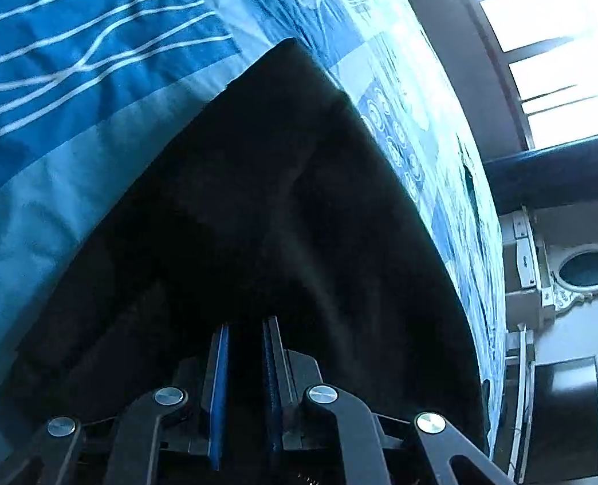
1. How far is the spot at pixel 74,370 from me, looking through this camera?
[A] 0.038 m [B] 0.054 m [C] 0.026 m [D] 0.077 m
D
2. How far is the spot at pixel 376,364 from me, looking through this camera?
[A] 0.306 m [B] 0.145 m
B
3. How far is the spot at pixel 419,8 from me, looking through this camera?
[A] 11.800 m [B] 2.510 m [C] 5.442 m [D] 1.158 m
B
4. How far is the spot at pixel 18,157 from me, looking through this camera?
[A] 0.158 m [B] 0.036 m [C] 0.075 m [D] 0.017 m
C
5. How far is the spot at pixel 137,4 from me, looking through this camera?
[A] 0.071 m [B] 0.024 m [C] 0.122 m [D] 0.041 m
C
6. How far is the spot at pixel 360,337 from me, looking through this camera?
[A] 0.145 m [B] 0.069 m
A
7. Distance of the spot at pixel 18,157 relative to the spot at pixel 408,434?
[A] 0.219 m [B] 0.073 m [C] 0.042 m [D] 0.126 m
D
